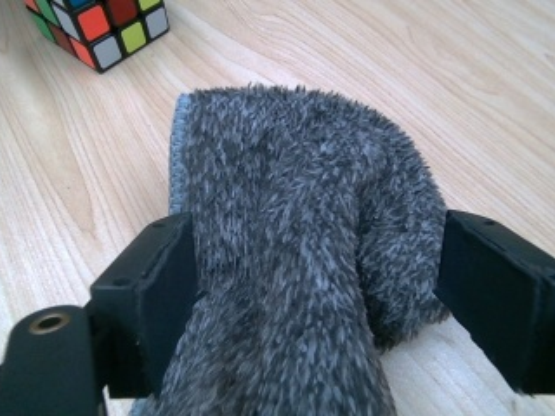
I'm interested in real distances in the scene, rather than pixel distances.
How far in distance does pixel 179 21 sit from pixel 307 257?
0.213 meters

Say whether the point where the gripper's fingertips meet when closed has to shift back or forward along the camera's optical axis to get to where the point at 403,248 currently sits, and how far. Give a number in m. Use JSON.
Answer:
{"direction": "forward", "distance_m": 0.023}

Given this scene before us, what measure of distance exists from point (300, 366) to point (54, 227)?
13.7 cm

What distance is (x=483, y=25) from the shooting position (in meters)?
0.261

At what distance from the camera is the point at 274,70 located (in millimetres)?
229

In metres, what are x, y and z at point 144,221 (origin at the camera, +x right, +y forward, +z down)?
(-0.061, 0.174, 0.006)

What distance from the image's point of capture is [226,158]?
136 mm

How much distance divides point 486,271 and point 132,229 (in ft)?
0.471

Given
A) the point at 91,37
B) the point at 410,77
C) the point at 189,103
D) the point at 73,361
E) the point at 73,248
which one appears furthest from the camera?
the point at 410,77

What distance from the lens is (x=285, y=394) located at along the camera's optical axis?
3.34 inches

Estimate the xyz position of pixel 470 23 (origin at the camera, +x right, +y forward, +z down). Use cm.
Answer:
(13.7, 26.2, -13.1)

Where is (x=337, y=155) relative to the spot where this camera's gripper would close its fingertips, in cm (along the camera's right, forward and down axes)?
(0.8, 1.2, -2.4)

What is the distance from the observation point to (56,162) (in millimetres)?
188

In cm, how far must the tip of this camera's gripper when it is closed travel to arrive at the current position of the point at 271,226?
1.4

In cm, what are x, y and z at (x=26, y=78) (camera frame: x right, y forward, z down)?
(-14.3, 21.7, -7.4)

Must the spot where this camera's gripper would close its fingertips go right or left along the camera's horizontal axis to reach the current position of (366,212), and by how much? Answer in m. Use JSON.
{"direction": "right", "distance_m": 0.021}

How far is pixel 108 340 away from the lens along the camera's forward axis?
6.6cm

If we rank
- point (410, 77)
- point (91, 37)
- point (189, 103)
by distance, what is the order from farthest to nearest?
1. point (410, 77)
2. point (91, 37)
3. point (189, 103)

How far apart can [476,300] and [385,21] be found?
23.4cm

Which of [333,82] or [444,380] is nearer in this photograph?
[444,380]

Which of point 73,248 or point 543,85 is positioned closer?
point 73,248

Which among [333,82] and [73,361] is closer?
[73,361]

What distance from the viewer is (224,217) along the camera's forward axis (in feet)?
0.451

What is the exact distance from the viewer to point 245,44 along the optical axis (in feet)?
0.788

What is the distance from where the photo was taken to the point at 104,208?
17.6 cm

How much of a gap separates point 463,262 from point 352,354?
3.3cm

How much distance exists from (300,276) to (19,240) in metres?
0.137
